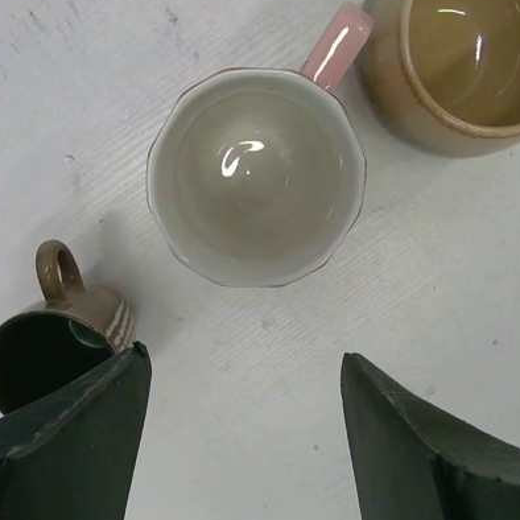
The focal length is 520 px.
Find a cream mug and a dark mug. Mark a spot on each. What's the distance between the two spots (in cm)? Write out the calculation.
Cream mug: at (255, 184), depth: about 30.6 cm
Dark mug: at (46, 346), depth: about 29.5 cm
Offset across the image: about 15.2 cm
Depth offset = 30.6 - 29.5 = 1.1 cm
Distance = sqrt(offset across the image^2 + depth offset^2) = sqrt(15.2^2 + 1.1^2) = 15.2 cm
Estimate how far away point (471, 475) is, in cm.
6.3
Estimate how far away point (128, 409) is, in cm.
13.0
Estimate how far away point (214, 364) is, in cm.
34.0
